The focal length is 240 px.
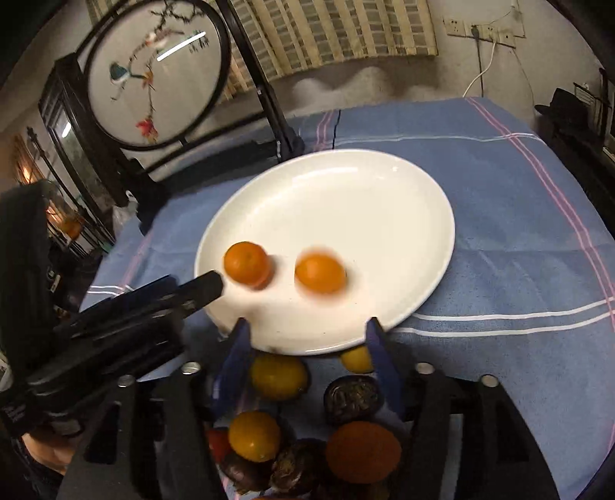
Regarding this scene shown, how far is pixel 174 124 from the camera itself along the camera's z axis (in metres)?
0.300

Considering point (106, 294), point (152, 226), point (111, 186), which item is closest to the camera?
point (106, 294)

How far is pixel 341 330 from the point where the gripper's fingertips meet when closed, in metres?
0.046

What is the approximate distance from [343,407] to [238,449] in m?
0.075

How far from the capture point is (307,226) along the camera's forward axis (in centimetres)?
25.4

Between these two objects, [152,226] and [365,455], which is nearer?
[365,455]

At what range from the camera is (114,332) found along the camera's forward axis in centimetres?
6.7

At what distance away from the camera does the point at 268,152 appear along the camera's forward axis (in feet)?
1.096

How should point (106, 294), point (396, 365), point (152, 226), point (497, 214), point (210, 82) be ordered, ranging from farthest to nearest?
point (152, 226), point (106, 294), point (210, 82), point (497, 214), point (396, 365)

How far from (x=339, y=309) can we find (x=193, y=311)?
0.109m

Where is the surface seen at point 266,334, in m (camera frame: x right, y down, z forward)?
(-0.033, 0.057, 0.178)

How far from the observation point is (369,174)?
0.260m

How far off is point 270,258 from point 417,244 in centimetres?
14.4

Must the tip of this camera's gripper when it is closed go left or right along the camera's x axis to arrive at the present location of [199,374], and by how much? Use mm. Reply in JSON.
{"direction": "left", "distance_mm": 40}

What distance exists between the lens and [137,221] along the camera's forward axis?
451mm

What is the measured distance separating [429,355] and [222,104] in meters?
1.082

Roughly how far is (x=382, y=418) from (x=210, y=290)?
0.464ft

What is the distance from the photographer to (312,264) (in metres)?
0.178

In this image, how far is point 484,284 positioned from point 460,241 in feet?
0.158

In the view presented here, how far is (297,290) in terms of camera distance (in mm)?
208

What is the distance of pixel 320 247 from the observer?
231 mm

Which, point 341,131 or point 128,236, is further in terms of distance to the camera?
point 128,236

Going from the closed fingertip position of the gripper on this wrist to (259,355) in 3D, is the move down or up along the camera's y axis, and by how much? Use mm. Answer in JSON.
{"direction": "down", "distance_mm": 29}

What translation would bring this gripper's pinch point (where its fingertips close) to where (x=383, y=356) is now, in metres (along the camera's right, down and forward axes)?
(0.030, 0.002, -0.040)

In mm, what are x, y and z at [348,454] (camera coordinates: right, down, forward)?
(21, 101, 93)

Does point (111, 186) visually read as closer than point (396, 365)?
No

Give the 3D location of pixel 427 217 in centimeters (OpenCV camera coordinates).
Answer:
(10.8, -4.0, 19.4)
